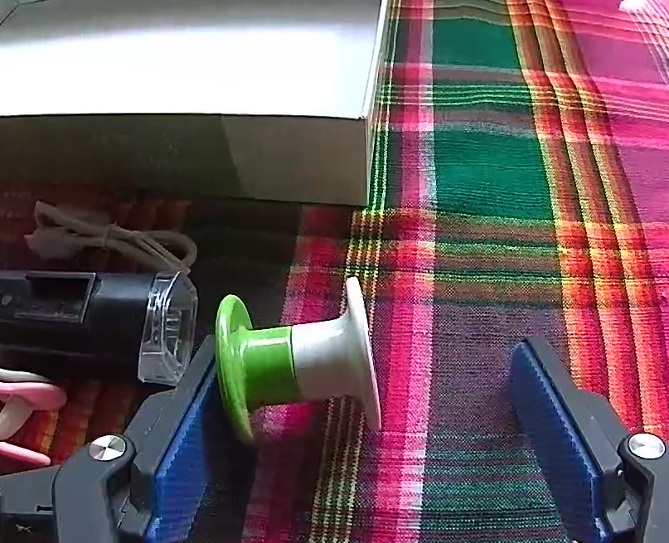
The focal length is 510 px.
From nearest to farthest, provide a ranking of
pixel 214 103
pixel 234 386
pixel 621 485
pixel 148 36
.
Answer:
pixel 621 485, pixel 234 386, pixel 214 103, pixel 148 36

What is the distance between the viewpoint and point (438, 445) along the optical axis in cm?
11.4

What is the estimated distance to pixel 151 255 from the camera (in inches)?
5.24

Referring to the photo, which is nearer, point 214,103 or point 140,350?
point 140,350

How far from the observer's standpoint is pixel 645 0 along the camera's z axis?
0.704ft

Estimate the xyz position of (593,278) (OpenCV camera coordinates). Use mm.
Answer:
(74, 3, 133)

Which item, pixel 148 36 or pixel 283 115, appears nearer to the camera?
pixel 283 115

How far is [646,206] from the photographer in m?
0.144

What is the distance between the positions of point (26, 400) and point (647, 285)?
0.174m

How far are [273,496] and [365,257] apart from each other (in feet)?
0.225

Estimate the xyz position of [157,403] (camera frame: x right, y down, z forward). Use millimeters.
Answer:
(-33, 25, 90)

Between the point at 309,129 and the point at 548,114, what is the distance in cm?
9.5

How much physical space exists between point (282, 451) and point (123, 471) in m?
0.049

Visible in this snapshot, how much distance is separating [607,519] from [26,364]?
134mm

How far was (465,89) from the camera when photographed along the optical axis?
175 millimetres

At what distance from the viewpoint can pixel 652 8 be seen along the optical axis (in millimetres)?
210

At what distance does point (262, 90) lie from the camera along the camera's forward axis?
0.590ft

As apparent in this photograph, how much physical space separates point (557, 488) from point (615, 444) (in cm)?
1.6

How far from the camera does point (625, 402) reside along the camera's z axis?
0.113 m

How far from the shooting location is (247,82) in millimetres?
183

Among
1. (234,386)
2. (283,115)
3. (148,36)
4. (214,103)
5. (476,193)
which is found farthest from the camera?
(148,36)

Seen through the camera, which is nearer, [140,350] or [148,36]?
[140,350]

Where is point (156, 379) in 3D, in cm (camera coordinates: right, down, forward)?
(-4.3, 2.7, 11.8)
